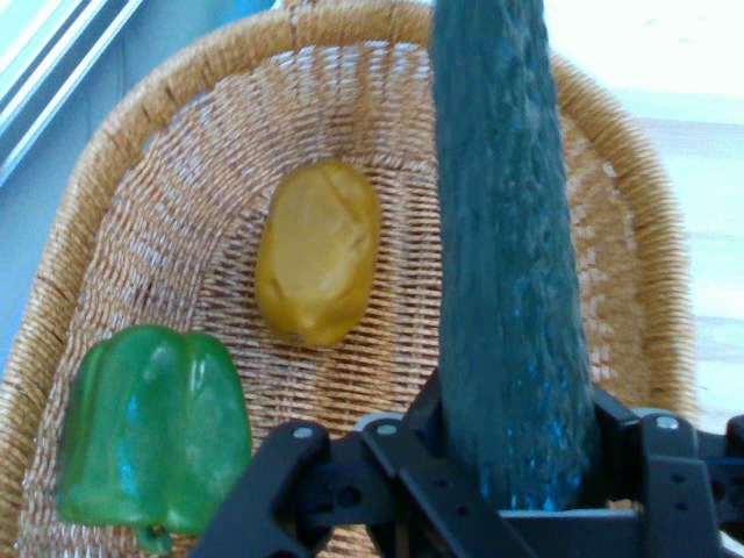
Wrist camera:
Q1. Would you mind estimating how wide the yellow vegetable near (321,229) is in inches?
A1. 2.0 inches

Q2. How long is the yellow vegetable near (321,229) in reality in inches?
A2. 3.3 inches

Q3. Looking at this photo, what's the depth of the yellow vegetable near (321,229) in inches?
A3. 12.0 inches

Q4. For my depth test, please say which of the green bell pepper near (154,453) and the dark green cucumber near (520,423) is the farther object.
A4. The green bell pepper

